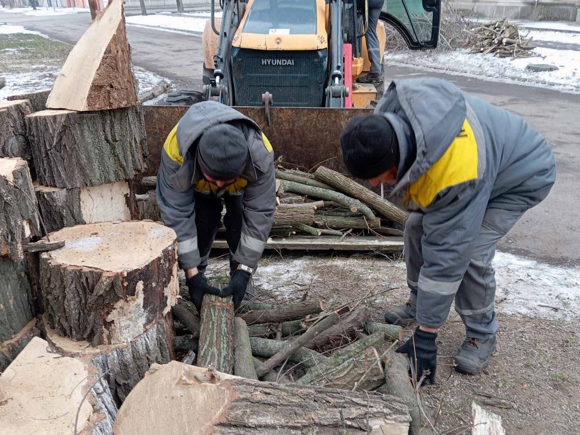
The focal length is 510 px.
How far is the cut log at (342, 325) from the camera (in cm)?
308.0
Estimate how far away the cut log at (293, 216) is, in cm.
434.4
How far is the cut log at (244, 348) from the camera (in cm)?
271.5
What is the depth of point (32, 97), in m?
3.549
